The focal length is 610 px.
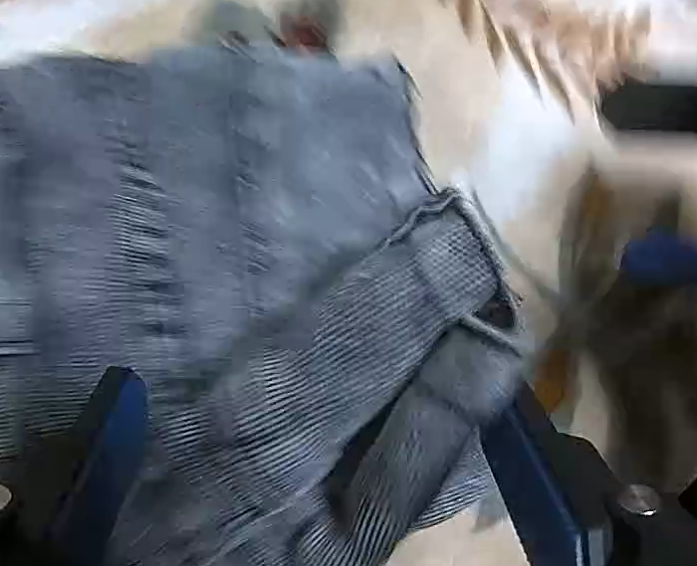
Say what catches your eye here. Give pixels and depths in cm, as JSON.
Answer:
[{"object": "blue denim pants", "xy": [133, 274], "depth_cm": 15.8}]

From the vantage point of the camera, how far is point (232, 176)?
18.3 cm

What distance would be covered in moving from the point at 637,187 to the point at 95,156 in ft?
0.70

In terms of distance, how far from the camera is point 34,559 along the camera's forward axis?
0.217 feet

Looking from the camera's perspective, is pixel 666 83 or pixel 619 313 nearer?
pixel 666 83

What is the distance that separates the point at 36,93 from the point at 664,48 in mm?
316

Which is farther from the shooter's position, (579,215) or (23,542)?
(579,215)

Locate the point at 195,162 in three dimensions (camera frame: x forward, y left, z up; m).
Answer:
(0.180, 0.047, 0.037)

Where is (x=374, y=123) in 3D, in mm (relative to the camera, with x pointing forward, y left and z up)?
(214, -10, 57)

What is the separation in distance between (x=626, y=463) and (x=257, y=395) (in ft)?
0.46

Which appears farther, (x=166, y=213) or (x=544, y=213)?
(x=544, y=213)

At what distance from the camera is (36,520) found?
7.0cm

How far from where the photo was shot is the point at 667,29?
306 millimetres

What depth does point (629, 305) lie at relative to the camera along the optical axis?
22.0cm

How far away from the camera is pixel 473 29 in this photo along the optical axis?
10.31 inches

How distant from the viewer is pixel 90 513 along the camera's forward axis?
8.1cm

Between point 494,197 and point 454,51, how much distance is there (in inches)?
2.96

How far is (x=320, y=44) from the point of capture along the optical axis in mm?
263
